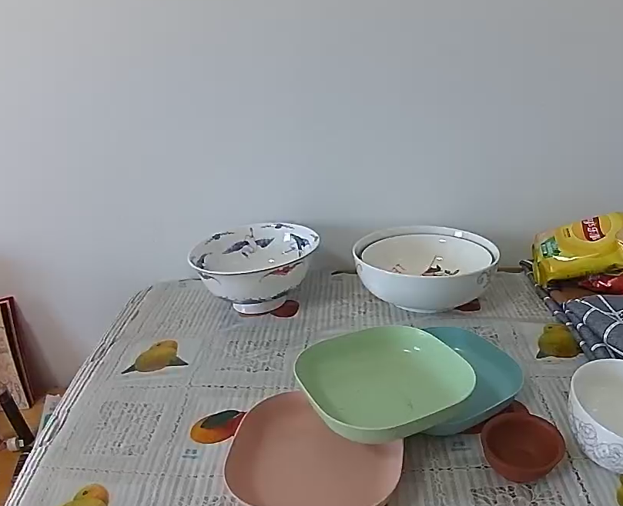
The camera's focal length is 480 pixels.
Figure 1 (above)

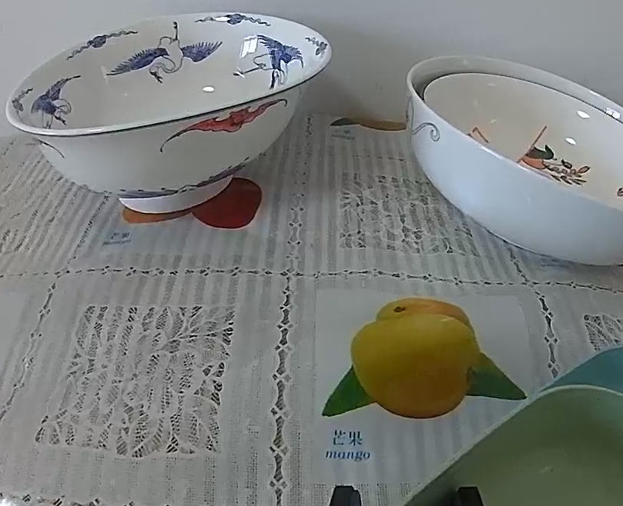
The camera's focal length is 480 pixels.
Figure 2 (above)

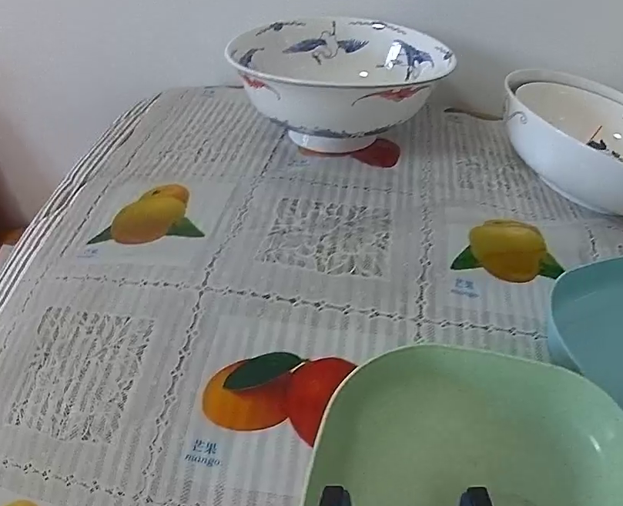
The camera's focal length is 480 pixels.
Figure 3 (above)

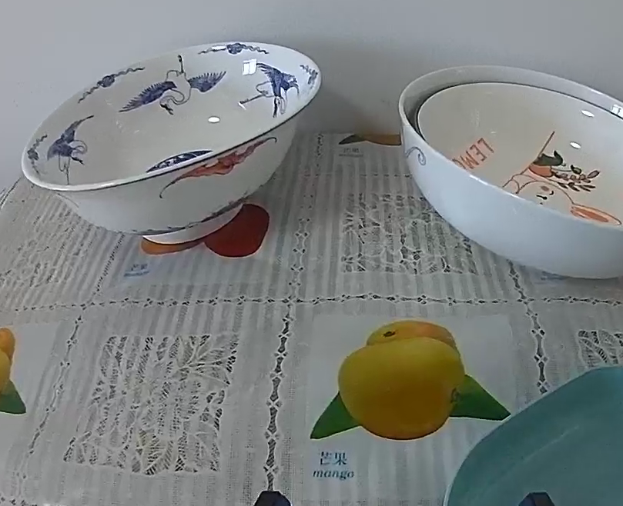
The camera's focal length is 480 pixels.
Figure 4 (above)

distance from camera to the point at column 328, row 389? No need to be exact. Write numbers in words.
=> Twenty centimetres.
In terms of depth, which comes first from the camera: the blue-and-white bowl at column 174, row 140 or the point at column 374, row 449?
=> The point at column 374, row 449.
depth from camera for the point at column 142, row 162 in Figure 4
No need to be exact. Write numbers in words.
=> Thirty-three centimetres.
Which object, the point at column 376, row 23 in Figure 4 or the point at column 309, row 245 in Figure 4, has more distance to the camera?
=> The point at column 376, row 23 in Figure 4.
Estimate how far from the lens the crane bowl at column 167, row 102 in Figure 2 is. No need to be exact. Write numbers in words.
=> Thirty-two centimetres.
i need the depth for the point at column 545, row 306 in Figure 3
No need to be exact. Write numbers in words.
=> Twenty-seven centimetres.
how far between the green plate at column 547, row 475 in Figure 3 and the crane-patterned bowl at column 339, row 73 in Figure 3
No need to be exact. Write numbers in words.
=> Thirty-nine centimetres.
